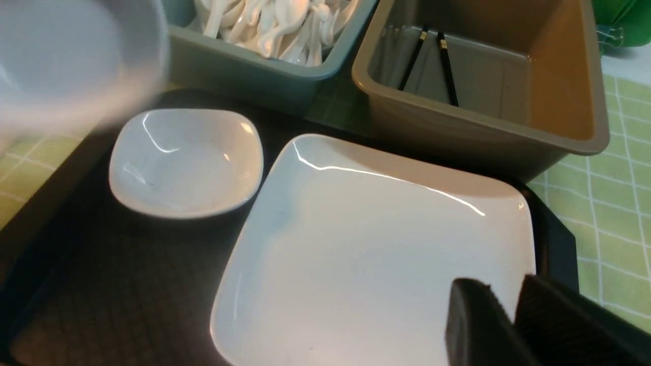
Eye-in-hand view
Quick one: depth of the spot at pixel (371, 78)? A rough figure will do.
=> 0.41 m
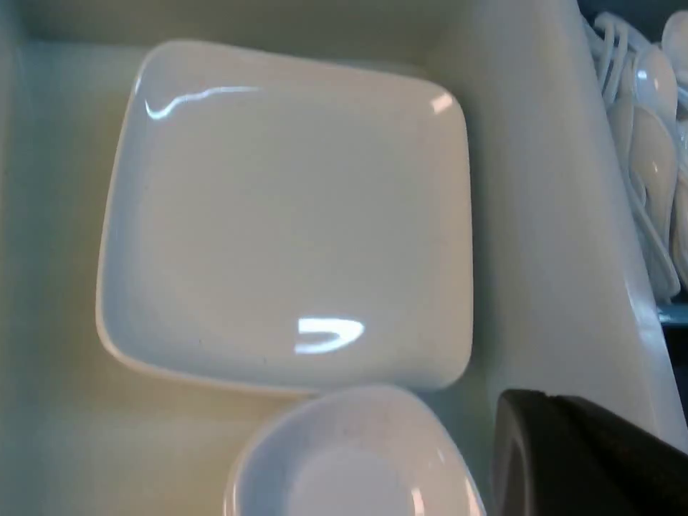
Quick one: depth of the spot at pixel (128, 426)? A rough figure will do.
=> 0.40 m
